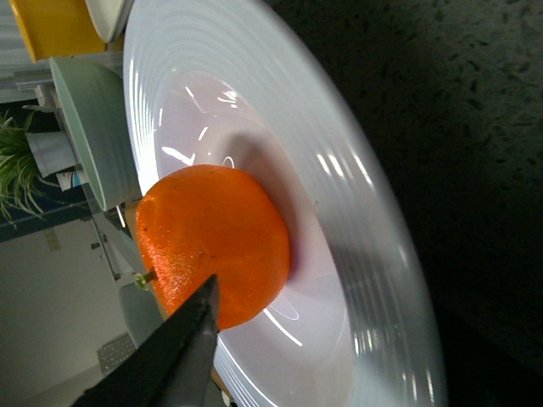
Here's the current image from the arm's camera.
The point at (x=110, y=167) is at a depth of 26.2 cm.
In camera coordinates, the point at (x=112, y=203) has a depth of 28.7 cm.
The nearer to the camera, of the point at (x=332, y=50) and the point at (x=151, y=371), is the point at (x=151, y=371).
